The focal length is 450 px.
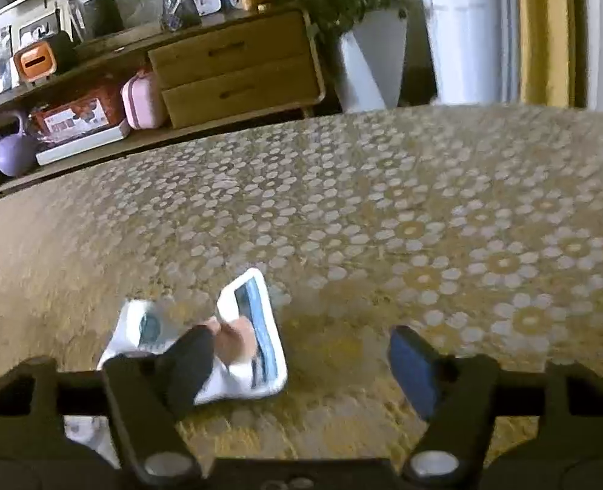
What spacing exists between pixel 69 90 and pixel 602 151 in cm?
169.6

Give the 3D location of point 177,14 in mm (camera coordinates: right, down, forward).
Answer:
(-400, -736, 1275)

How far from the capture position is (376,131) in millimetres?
360

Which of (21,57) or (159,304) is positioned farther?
(21,57)

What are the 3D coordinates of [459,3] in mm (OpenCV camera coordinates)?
(464, -704, 1131)

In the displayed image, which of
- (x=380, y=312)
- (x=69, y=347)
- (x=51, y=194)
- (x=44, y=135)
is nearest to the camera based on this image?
(x=380, y=312)

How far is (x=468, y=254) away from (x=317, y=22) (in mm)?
1226

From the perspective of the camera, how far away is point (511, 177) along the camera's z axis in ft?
0.88

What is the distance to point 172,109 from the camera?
1.39 metres

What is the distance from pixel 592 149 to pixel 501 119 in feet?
0.28

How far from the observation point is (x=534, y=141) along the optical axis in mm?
298

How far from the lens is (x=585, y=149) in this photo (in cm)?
27.5

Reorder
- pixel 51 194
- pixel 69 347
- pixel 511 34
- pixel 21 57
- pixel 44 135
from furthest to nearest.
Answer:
pixel 44 135 > pixel 21 57 > pixel 511 34 > pixel 51 194 > pixel 69 347

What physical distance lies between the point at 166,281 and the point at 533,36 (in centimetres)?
117.6

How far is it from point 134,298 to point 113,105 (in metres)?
1.46

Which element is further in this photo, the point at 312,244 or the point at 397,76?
the point at 397,76

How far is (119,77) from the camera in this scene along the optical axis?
4.778 feet

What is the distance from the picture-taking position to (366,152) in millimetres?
332

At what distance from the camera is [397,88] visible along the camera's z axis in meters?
1.42

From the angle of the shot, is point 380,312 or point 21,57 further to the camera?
point 21,57

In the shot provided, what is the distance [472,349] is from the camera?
17.5cm

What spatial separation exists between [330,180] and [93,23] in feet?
5.13

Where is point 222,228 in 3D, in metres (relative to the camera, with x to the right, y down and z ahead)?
(-0.052, -0.011, 0.292)
